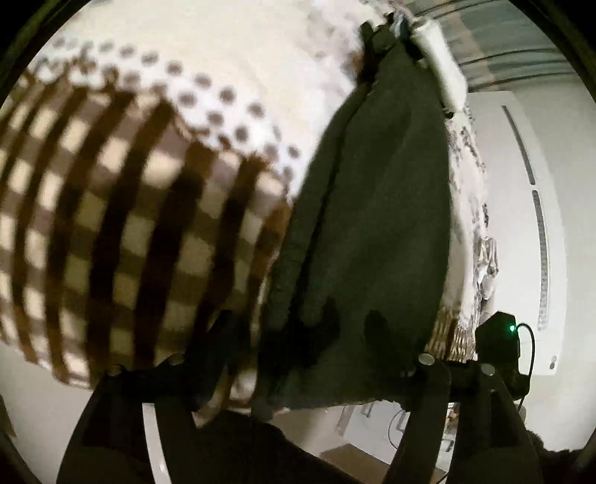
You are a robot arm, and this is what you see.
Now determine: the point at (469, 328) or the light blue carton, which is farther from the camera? I don't see any light blue carton in this image.
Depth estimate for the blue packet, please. No blue packet in view, so I can't say.
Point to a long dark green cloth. (373, 223)
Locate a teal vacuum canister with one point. The camera can't see the teal vacuum canister from here.
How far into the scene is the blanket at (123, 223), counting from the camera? I'd say 80 mm.
